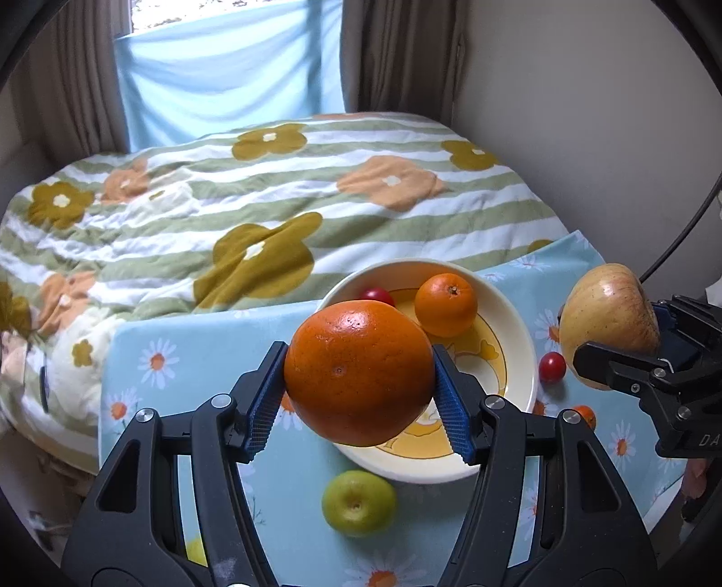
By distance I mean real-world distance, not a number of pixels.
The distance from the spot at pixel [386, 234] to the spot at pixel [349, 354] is 53 cm.
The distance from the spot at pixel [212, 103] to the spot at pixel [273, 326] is 132 cm.
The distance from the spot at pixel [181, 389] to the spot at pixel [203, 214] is 56 cm.
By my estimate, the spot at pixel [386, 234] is 60 cm from the camera.
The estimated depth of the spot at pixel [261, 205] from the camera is 65 cm.
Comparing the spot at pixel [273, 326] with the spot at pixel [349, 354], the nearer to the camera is the spot at pixel [349, 354].
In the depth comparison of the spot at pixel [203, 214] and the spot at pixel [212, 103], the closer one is the spot at pixel [203, 214].
